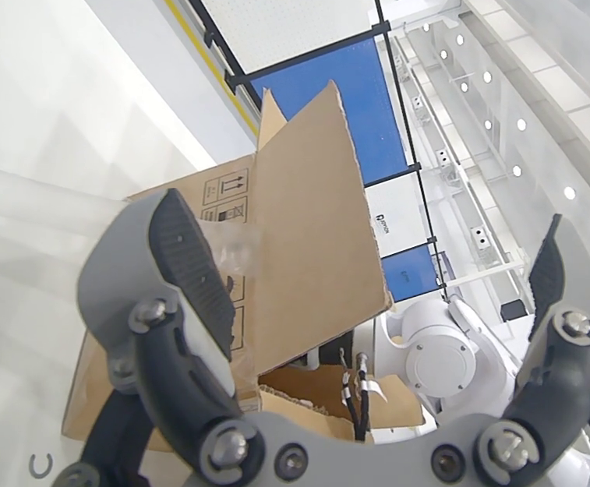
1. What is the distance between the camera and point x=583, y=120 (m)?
4.41 m
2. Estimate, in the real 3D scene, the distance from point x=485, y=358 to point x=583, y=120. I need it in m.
5.85 m
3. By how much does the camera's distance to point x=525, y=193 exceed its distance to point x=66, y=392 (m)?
5.97 m
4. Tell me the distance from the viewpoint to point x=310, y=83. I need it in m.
2.64 m
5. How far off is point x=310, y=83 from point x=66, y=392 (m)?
2.65 m
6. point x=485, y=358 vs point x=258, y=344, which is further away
point x=485, y=358
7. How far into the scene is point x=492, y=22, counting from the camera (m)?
5.50 m
